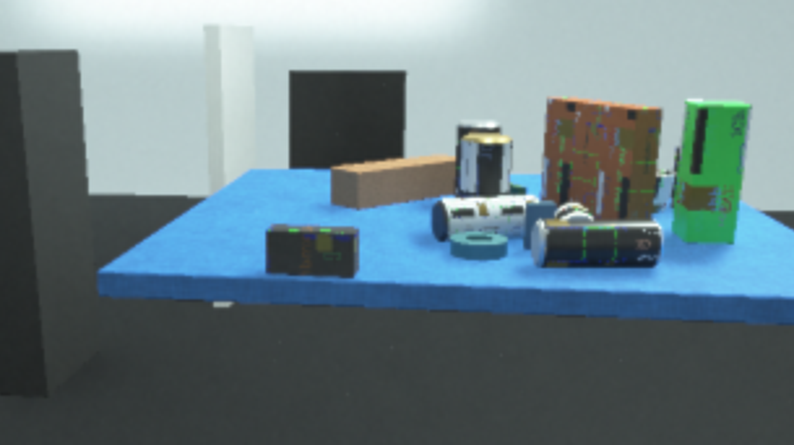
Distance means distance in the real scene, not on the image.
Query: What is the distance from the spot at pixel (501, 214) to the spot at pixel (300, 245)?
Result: 287mm
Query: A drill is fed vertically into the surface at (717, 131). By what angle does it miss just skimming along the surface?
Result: 0°
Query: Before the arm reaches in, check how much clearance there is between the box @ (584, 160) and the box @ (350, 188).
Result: 129mm
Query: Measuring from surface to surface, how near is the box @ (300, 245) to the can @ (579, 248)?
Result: 196mm
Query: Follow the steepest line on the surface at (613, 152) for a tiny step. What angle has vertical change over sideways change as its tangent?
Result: 90°
